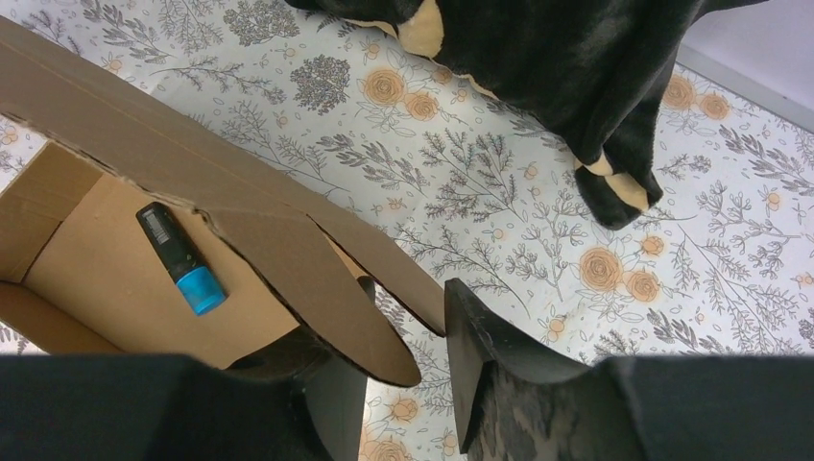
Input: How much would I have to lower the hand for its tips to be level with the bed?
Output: 21.0cm
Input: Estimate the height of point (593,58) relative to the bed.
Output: 12.1cm
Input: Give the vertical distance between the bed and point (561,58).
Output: 11.8cm
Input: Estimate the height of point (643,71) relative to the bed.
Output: 13.3cm
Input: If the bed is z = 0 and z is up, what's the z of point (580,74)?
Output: 10.5cm
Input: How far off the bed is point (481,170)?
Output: 0.0cm
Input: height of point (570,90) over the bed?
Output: 8.7cm
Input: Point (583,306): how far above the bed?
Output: 0.0cm
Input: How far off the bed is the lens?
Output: 36.0cm
